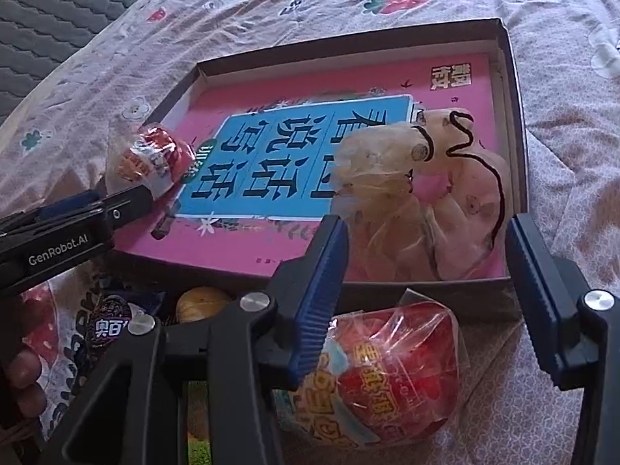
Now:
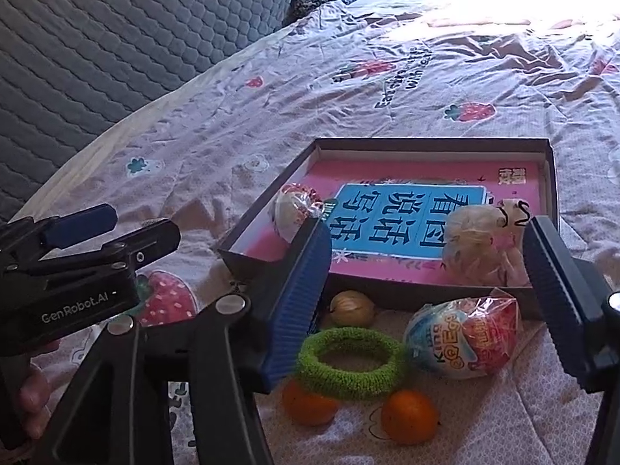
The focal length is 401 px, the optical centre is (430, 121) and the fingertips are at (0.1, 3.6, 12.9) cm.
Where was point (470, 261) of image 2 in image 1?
[375, 226]
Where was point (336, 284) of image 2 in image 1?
[187, 279]
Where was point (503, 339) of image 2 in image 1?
[427, 398]
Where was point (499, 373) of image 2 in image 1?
[434, 439]
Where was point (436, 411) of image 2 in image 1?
out of view
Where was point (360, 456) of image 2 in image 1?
out of view
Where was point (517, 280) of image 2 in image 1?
[455, 263]
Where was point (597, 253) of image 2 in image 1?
[594, 189]
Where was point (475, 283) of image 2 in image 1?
[383, 270]
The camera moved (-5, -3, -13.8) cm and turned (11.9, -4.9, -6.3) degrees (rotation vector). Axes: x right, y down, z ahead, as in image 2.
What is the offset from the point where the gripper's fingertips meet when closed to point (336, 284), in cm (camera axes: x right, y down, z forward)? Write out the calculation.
Same point in image 1: (187, 279)
Lens distortion: too large to triangulate
Depth ≈ 29.8 cm
Right of the camera ≈ -7.6 cm
Down from the camera ≈ 13.1 cm
Offset = (right, down, depth) − fingertips = (-7.6, 13.1, 29.8) − (0.1, 3.6, 12.9) = (-7.7, 9.5, 16.9) cm
Between the fingers? no
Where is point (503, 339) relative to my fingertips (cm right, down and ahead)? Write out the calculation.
Same point in image 1: (427, 398)
Lens distortion: large, but it has little effect on this depth
Corrected for the turn = (427, 398) rotated by (-11.9, 4.9, 6.3) degrees = (423, 543)
Shift in y = 543 − 339 = 204 px
Pixels from centre = 543 − 121 = 422 px
Depth = (focal length × move down − pixels from centre × move ahead) ÷ shift = (401 × (-3) − 422 × (-13.8)) ÷ 204 = (-1203 − (-5823.6)) ÷ 204 = 4620.6 ÷ 204 = 22.7 cm
Right of the camera ≈ 4.7 cm
Down from the camera ≈ 14.0 cm
Offset = (right, down, depth) − fingertips = (4.7, 14.0, 22.7) − (0.1, 3.6, 12.9) = (4.6, 10.4, 9.8) cm
Between the fingers? no
